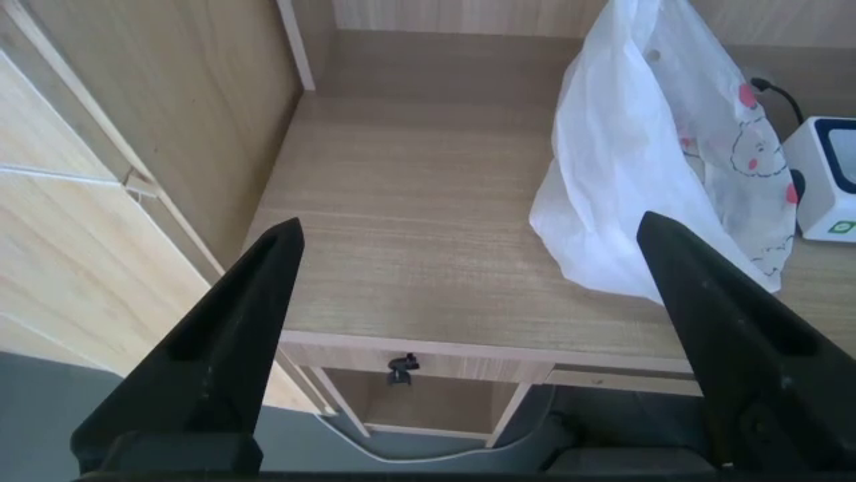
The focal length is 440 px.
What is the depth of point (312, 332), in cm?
38.5
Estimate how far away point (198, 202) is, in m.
0.41
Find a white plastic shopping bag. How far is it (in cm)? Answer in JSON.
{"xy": [666, 147], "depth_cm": 34.9}
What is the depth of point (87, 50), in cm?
28.0
